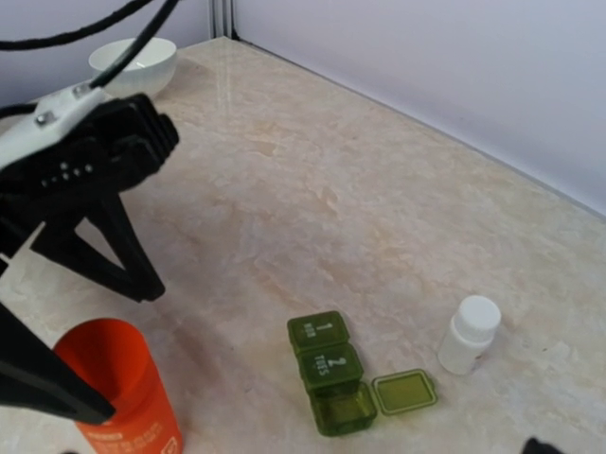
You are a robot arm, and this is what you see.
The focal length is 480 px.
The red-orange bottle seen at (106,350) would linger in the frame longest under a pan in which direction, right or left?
Left
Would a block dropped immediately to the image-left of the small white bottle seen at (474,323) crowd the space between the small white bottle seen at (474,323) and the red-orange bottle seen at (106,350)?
Yes
